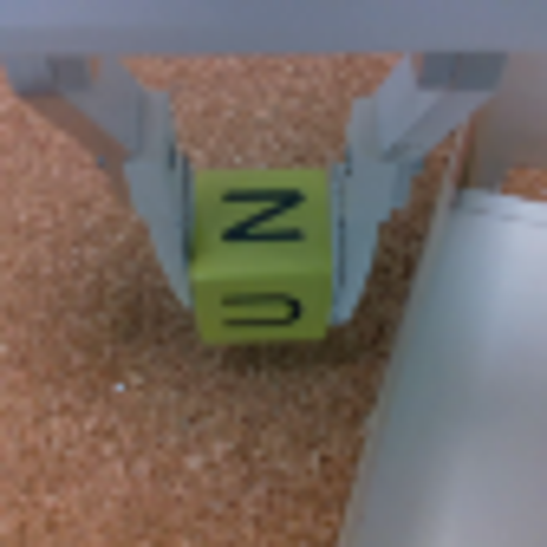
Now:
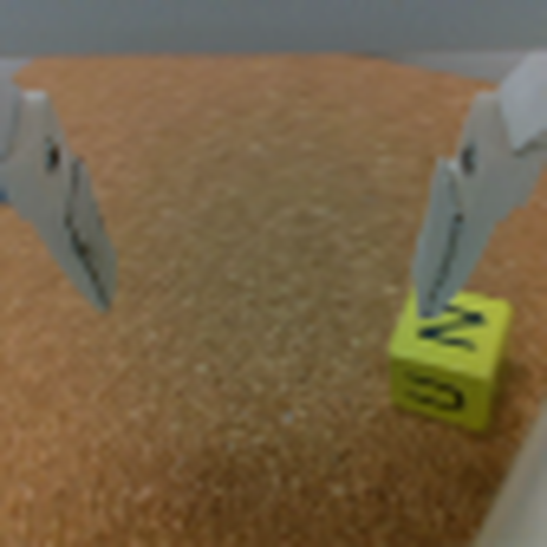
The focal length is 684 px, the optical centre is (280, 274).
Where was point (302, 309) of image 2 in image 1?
[114, 247]
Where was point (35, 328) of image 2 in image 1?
out of view
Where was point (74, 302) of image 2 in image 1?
out of view
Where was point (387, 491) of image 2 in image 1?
[251, 448]
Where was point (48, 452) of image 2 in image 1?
out of view
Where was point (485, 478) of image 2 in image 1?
[355, 404]
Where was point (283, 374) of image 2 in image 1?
[105, 334]
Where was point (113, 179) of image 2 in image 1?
out of view
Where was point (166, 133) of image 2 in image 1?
out of view
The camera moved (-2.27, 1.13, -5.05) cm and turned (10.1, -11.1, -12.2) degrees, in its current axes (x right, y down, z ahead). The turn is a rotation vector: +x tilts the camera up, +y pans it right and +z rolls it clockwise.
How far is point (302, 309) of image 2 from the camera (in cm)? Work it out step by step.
In image 1: (114, 247)
Lens distortion: small
Corrected for the turn = (114, 247) rotated by (-10.1, 11.1, 12.2) degrees = (245, 347)
Shift in x = 245 - 302 = -57 px
Pixels from centre = 245 - 280 = -35 px
Depth = (focal length * move right - pixels from centre * move ahead) / shift = (684 * (-2.27) - (-35) * (-5.05)) / (-57) = (-1552.68 - 176.75) / (-57) = -1729.43 / (-57) = 30.3 cm
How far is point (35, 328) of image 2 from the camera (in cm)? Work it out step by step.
In image 1: out of view, so can't triangulate
Estimated depth: about 31.7 cm
